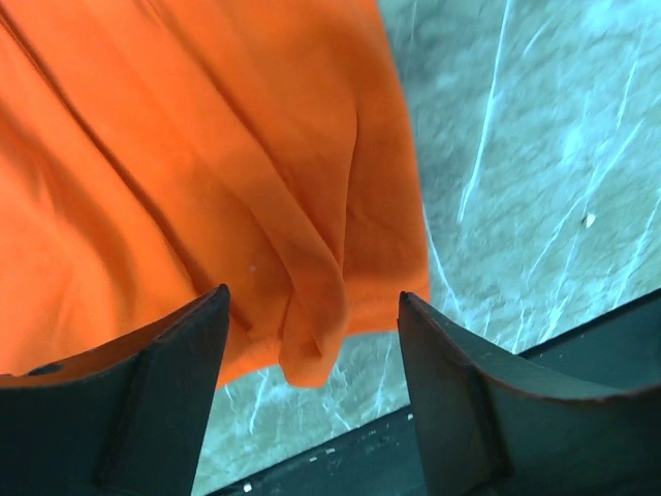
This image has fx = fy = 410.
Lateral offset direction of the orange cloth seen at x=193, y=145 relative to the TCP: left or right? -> Left, I think.
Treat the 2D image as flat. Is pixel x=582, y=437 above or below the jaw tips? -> Pixel x=582, y=437 appears below the jaw tips in the 2D image.
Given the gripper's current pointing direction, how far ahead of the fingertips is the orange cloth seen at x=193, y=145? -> Around 0.042 metres to go.
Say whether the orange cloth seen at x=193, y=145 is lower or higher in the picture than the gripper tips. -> In the picture, the orange cloth seen at x=193, y=145 appears higher than the gripper tips.
